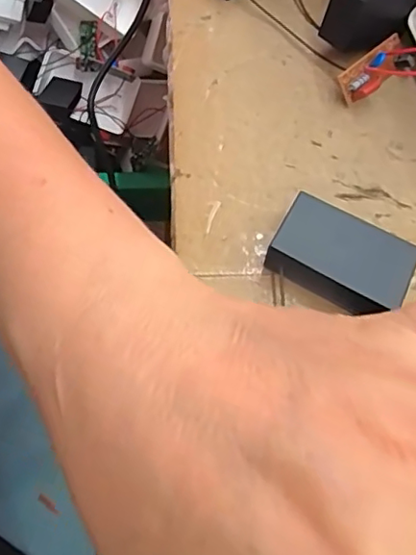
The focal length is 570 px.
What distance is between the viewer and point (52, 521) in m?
0.392

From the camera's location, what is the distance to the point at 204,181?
0.805 feet

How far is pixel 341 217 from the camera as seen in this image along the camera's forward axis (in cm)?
22.2

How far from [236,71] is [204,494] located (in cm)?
20.8

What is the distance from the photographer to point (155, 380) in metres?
0.132

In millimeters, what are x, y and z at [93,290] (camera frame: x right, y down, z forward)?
(-29, 2, 149)

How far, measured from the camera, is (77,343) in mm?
142

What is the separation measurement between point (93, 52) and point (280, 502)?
17.71 inches

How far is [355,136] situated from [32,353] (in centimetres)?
17.7

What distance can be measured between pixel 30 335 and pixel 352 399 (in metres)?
0.077

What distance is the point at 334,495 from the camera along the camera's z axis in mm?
111

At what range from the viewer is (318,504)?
4.38 inches

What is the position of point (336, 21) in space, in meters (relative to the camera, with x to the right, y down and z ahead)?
(0.067, -0.131, 0.274)

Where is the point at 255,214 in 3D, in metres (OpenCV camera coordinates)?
(0.019, -0.028, 0.241)

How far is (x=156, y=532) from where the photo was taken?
122 millimetres

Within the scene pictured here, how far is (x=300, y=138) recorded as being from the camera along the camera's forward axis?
0.831 ft
